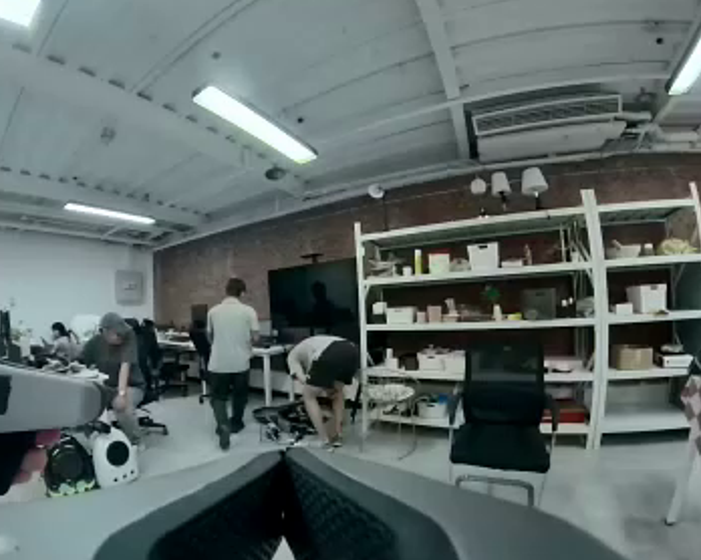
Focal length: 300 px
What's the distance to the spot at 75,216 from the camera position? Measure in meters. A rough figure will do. approx. 3.2 m
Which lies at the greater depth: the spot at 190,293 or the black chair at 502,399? the spot at 190,293
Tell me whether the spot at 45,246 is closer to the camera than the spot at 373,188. no
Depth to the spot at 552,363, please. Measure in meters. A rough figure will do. approx. 2.2 m
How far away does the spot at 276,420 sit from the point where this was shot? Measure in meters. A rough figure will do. approx. 2.5 m
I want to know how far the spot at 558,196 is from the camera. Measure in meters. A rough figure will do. approx. 2.6 m
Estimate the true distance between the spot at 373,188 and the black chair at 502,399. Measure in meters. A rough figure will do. approx. 1.9 m
